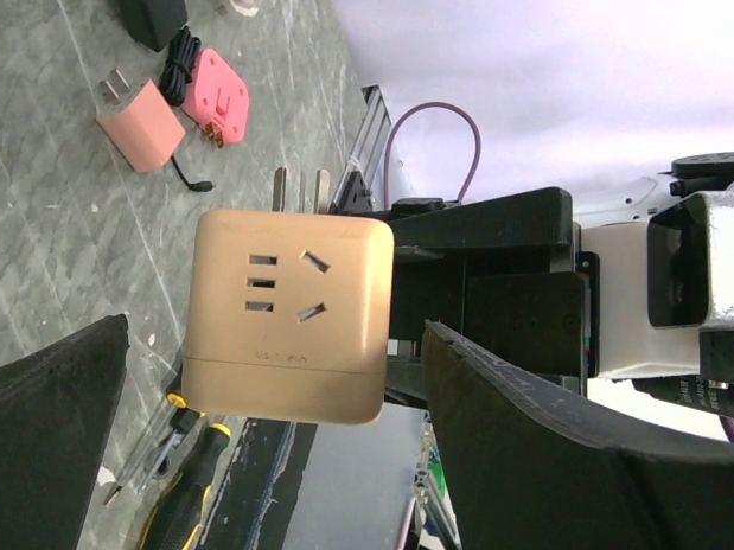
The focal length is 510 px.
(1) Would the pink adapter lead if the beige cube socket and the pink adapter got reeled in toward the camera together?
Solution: no
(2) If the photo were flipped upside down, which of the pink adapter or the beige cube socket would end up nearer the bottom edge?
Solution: the pink adapter
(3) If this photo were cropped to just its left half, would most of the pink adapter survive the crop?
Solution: yes
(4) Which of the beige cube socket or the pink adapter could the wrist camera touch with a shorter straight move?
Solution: the beige cube socket
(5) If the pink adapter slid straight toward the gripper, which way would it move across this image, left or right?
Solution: right
